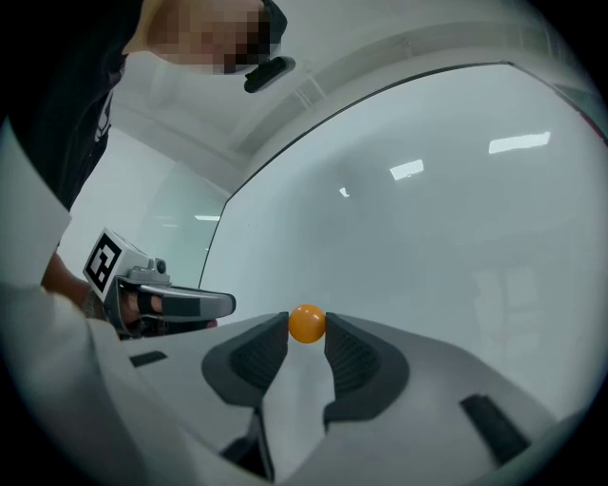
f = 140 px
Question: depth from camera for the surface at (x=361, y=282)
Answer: about 0.135 m

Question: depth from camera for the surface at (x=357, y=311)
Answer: about 0.127 m

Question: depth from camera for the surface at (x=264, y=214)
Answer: about 0.333 m

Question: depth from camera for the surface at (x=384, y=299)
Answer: about 0.115 m

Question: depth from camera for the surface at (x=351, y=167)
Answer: about 0.198 m

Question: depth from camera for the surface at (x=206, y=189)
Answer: about 1.555 m

